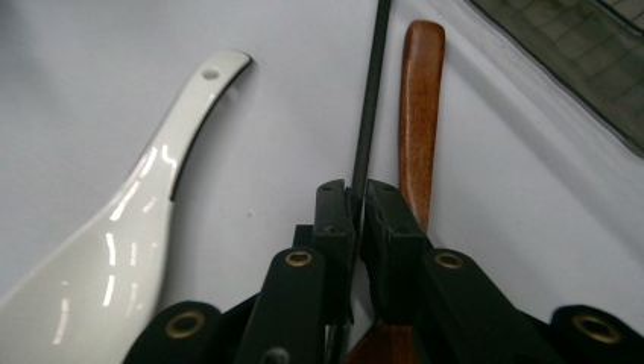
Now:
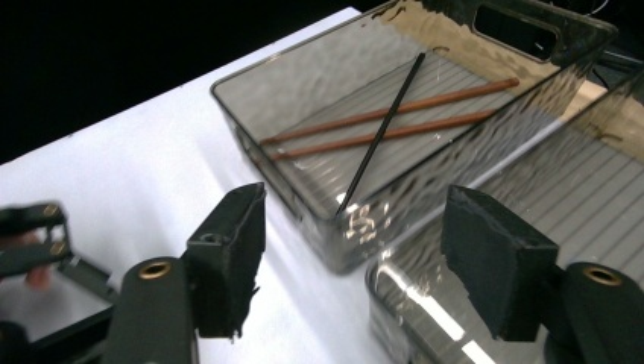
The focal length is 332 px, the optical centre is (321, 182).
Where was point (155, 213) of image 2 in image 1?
out of view
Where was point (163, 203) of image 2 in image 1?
out of view
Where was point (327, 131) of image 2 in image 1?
out of view
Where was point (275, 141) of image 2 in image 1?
out of view
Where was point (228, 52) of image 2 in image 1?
out of view
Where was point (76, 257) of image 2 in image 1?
out of view
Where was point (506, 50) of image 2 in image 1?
out of view
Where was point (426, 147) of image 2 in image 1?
out of view
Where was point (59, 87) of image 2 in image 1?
out of view
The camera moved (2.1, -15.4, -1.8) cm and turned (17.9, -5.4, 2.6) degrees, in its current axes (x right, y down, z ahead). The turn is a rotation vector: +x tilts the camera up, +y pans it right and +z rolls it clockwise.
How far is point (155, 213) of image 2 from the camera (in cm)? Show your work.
Same point in image 1: out of view, so can't triangulate
Estimated depth ~ 27.9 cm
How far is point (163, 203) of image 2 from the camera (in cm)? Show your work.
Same point in image 1: out of view, so can't triangulate
Estimated depth ~ 28.3 cm
